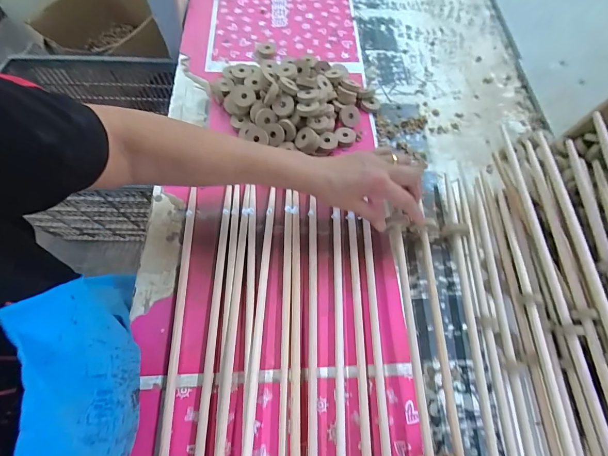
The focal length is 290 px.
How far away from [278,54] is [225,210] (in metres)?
0.348

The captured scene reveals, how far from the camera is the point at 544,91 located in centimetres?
54.7

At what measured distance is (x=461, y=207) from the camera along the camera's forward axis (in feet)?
1.489

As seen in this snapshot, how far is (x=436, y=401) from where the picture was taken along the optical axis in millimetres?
347

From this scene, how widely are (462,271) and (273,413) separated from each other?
0.307 m

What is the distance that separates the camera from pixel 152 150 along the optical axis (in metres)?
0.315

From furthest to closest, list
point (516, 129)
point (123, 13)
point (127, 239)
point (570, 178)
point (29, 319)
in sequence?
point (123, 13), point (127, 239), point (516, 129), point (570, 178), point (29, 319)

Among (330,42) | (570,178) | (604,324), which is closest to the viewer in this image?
(604,324)

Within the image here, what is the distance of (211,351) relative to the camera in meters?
0.359

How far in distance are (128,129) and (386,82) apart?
452mm

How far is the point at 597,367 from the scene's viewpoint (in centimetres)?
32.3

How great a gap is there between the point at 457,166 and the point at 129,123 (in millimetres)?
471

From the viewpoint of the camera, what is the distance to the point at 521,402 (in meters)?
0.343

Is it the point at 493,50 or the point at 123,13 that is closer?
the point at 493,50

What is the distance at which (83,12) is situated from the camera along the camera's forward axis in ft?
4.595

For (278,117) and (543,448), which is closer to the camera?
(543,448)

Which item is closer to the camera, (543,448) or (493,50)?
(543,448)

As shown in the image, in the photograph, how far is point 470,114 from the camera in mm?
527

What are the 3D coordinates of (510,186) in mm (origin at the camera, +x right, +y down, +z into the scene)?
(317, -64, 452)

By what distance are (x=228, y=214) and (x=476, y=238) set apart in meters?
0.365

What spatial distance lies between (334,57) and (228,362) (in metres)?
0.559

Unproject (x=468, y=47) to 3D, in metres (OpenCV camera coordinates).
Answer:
(0.333, -0.366, 0.594)

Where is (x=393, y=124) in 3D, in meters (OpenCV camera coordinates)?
(0.155, -0.180, 0.510)
